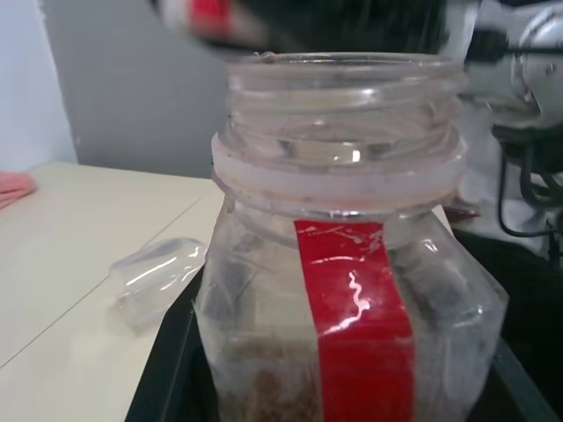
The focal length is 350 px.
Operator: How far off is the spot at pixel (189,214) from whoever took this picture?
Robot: 49.9 centimeters
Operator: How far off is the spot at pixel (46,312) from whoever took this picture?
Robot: 31.5 centimeters
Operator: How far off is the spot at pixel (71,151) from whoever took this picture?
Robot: 76.5 centimeters
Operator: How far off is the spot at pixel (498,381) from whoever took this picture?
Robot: 6.1 centimeters
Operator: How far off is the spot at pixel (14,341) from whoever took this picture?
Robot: 28.5 centimeters
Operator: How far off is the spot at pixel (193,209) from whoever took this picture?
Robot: 51.4 centimeters
